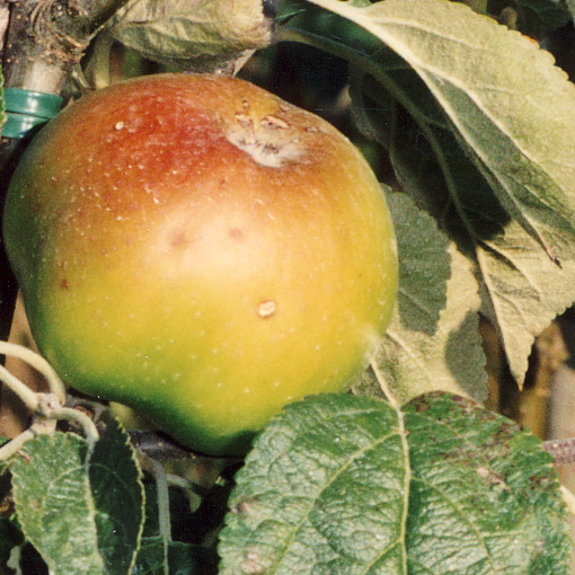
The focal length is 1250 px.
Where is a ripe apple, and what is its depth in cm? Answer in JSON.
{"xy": [200, 253], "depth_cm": 23.5}
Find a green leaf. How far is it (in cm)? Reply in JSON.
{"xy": [428, 317], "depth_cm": 30.1}
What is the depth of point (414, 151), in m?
0.322
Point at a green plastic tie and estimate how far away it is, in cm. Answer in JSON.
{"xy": [27, 111], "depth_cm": 27.4}
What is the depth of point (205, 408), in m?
0.249
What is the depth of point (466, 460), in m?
0.249
